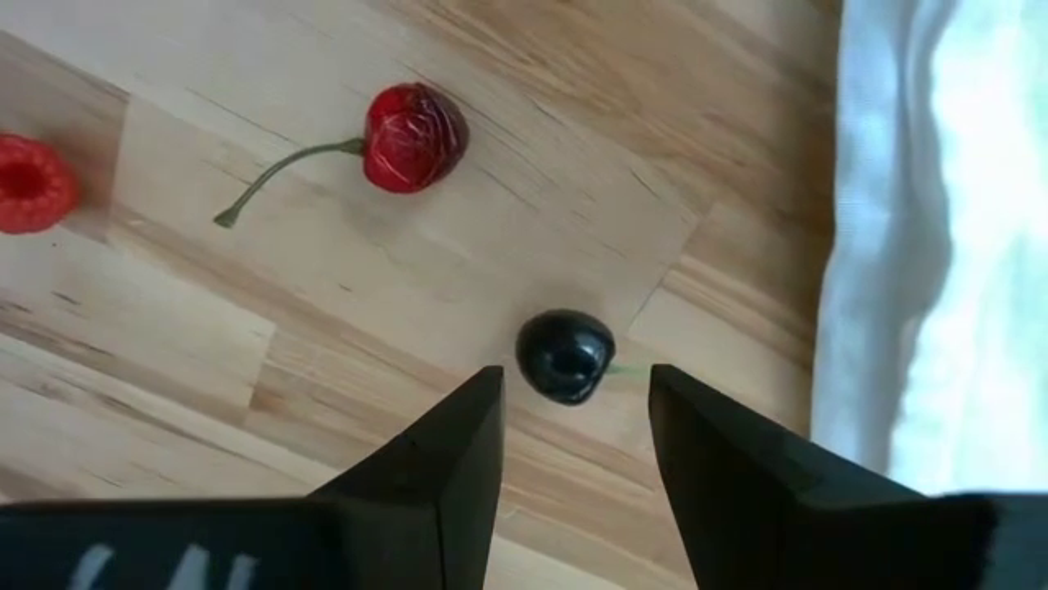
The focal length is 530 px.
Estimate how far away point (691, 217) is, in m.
0.134
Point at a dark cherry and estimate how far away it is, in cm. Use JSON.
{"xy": [565, 343], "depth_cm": 12.9}
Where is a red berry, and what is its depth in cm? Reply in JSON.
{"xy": [38, 182], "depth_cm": 12.3}
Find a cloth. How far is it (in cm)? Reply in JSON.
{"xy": [929, 402], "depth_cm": 13.2}
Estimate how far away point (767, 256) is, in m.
0.138
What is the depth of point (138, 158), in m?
0.133
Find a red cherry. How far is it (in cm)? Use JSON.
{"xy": [413, 145], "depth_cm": 11.3}
